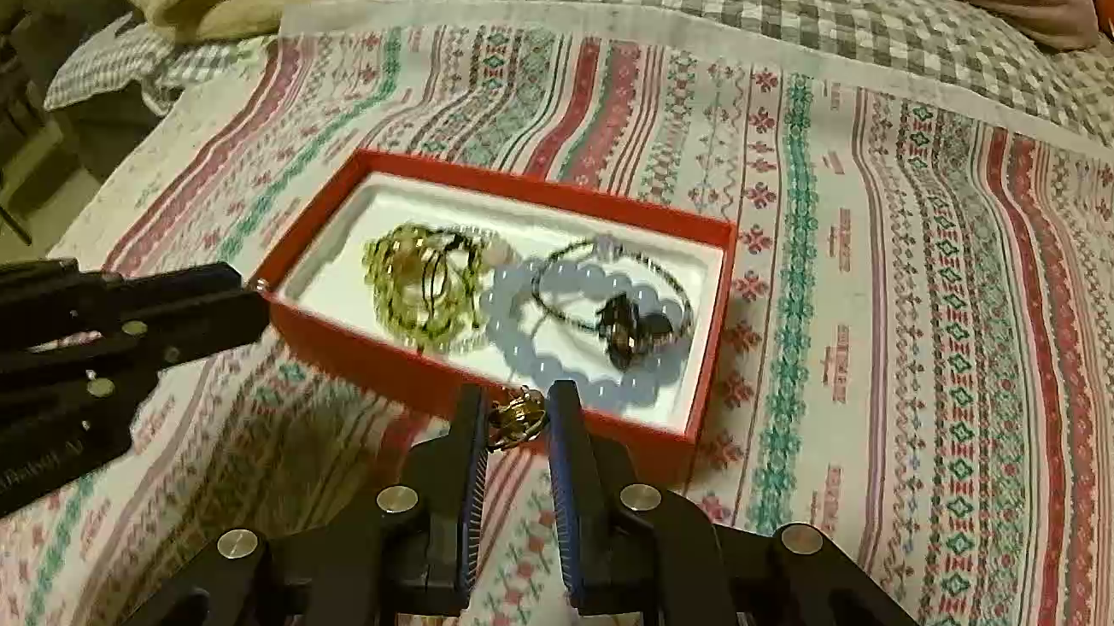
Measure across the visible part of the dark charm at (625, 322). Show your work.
Real span ~ 2.3 cm
Edge pixels: (609, 300), (648, 352)
Apparent span = sqrt((648 - 609)**2 + (352 - 300)**2) = 65 px
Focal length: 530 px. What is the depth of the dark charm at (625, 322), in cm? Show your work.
Distance = focal length * real span / apparent span = 530 * 2.3 / 65 = 18.8 cm
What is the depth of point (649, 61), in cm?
33.1
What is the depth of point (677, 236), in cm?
20.5
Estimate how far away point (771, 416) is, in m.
0.19
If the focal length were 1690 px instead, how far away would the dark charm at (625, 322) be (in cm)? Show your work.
Distance = focal length * real span / apparent span = 1690 * 2.3 / 65 = 59.8 cm
